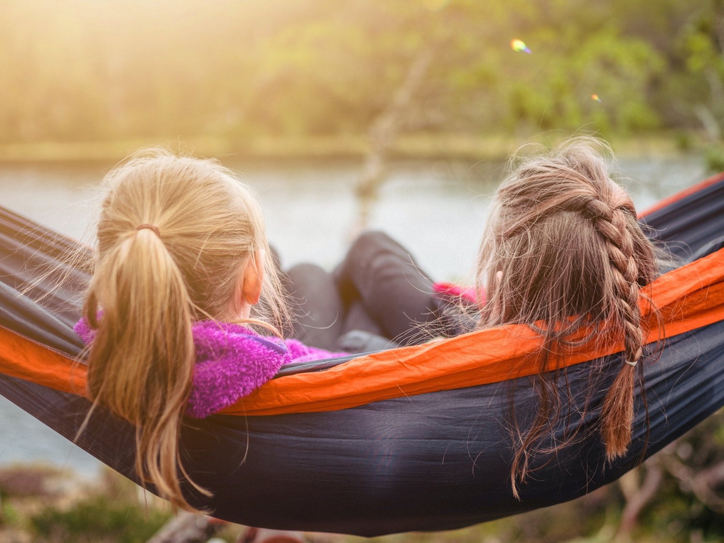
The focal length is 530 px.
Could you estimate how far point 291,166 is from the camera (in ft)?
13.3

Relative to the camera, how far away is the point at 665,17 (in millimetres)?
3122

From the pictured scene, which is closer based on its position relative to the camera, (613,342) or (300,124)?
(613,342)

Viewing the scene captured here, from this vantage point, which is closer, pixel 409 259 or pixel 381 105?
pixel 409 259

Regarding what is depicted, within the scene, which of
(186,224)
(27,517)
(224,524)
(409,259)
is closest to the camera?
(186,224)

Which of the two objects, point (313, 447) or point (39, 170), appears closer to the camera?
point (313, 447)

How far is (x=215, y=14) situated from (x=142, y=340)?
314cm

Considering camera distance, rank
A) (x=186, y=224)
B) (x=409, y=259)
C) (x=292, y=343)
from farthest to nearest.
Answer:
(x=409, y=259), (x=292, y=343), (x=186, y=224)

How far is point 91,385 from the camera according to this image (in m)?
0.71

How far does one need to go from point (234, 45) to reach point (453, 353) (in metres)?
3.13

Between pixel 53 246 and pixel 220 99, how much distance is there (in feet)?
8.68

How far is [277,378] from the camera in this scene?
754 millimetres

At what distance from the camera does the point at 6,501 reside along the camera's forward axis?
238cm

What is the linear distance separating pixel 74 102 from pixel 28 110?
0.78 feet

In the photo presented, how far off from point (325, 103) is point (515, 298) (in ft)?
9.58

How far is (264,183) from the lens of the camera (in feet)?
12.7

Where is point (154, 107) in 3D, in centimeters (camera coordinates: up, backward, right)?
(99, -324, -126)

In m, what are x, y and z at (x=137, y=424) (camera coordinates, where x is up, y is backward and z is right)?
(-0.20, -0.70, -0.29)

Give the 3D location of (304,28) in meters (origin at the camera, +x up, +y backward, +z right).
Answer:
(1.46, -3.21, -0.35)

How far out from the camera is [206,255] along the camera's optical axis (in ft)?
2.36

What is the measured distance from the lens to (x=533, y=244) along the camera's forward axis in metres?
0.78

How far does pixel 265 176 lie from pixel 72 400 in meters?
3.37

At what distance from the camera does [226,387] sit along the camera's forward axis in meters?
0.71
